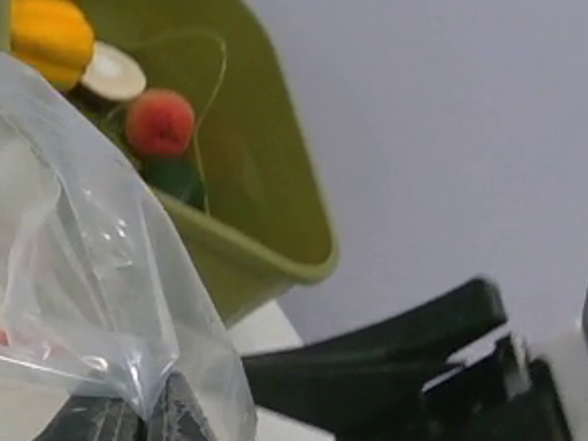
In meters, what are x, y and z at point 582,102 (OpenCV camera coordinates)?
(0.228, -0.093, 0.748)

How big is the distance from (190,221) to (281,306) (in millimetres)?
394

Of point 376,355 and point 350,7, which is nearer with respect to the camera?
point 376,355

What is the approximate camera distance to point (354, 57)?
2.757 ft

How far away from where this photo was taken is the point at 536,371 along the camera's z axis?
0.35m

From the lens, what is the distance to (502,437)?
1.115 ft

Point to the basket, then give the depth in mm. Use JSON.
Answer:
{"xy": [259, 172], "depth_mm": 740}

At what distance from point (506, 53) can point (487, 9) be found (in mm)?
42

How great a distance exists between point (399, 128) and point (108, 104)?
26.4cm

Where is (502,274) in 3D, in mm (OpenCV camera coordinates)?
(174, 47, 778)

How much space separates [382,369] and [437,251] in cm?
45.3

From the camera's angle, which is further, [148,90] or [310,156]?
[148,90]

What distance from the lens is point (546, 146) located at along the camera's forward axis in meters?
0.76

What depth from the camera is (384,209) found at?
0.83 meters

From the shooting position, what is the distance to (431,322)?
0.37 meters

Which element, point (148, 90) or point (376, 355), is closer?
point (376, 355)

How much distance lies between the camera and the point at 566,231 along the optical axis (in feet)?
2.48

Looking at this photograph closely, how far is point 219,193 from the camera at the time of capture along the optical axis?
772 millimetres
